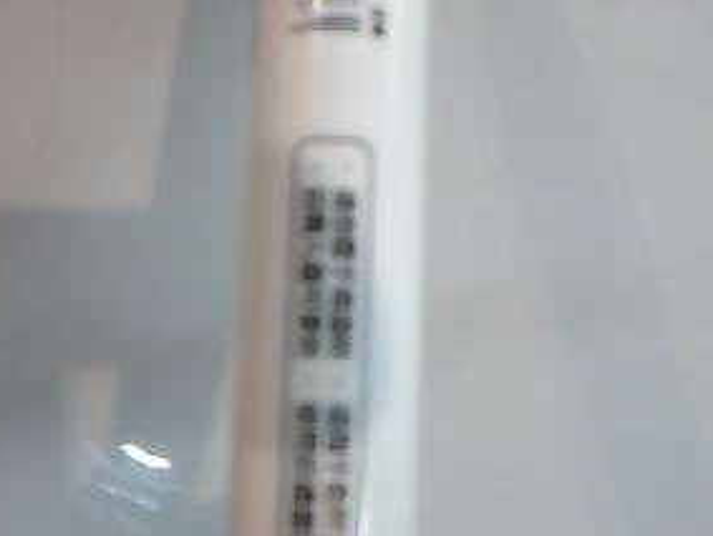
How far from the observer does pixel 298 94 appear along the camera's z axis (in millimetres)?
97

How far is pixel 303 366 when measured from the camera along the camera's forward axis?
0.093 meters

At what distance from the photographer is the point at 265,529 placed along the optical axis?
0.295 feet

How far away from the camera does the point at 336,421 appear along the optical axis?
0.093 metres

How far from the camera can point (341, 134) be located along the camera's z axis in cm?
9.7

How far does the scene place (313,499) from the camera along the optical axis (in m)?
0.090

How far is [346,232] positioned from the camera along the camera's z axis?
0.096 m

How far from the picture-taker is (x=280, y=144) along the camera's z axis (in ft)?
0.317

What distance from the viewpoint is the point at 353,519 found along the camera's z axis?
0.299 ft
